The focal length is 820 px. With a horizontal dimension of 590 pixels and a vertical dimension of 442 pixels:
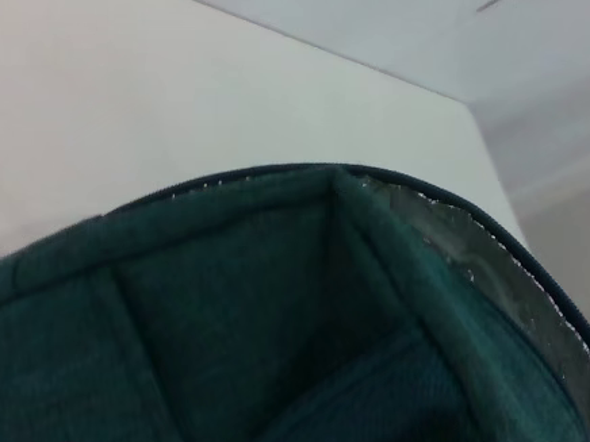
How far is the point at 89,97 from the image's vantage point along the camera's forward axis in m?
0.427

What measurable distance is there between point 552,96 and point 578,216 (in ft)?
2.120

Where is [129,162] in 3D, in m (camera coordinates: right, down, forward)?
(-0.085, -0.030, 0.429)

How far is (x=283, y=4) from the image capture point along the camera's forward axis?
0.599m

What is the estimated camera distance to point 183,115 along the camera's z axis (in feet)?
1.595

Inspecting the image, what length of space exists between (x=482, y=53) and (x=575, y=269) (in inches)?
36.37

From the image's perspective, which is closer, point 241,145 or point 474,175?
point 241,145

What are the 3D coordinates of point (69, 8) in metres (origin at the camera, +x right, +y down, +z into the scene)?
(-0.119, -0.112, 0.446)

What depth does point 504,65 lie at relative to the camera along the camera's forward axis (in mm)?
847

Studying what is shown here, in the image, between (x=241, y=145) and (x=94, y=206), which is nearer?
(x=94, y=206)

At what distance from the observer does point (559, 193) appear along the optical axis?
59.90 inches

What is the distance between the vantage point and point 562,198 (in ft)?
5.083

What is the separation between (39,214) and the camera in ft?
1.199

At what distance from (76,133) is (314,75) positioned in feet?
0.938

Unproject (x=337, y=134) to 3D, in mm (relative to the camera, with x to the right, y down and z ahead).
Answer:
(33, -68, 644)

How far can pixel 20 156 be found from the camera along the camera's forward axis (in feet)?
1.220

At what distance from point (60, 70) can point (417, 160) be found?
0.409m

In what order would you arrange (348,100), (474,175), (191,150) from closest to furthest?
(191,150)
(348,100)
(474,175)

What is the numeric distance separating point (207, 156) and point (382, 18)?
0.821 ft

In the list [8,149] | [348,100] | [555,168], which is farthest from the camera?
[555,168]

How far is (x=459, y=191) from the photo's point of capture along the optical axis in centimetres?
81.0

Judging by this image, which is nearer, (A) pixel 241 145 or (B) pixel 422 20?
(A) pixel 241 145

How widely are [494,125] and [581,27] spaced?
0.224 meters
